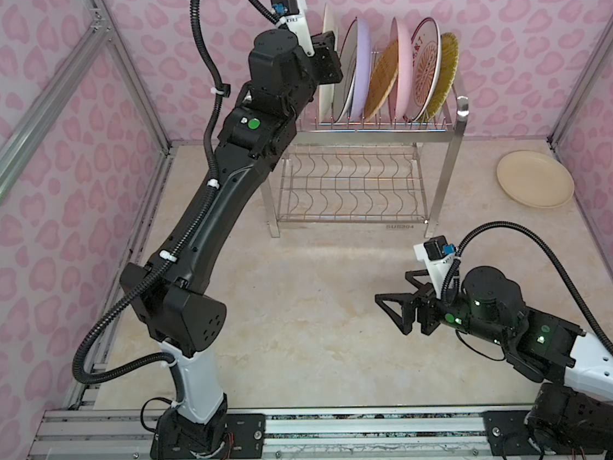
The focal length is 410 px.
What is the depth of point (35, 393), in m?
0.754
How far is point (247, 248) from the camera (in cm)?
100.5
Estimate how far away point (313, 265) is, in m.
0.977
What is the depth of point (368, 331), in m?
0.873
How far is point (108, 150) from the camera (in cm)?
100.5
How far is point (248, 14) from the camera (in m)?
0.966
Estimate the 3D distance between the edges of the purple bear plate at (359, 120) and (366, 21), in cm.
17.3
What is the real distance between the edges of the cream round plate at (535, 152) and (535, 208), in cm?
19.5
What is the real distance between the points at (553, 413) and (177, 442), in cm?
64.3
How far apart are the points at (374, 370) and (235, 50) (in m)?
0.809
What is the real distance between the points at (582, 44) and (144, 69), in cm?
111.5
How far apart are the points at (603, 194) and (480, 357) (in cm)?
68.0
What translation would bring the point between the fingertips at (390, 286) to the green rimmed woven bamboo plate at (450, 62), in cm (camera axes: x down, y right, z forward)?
-39.7, 10.5, -0.8
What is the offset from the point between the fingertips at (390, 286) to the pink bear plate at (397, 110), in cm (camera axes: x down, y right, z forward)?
-31.7, 1.4, 0.9
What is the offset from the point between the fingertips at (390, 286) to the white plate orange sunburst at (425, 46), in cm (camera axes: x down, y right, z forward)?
-45.7, 8.0, 8.8
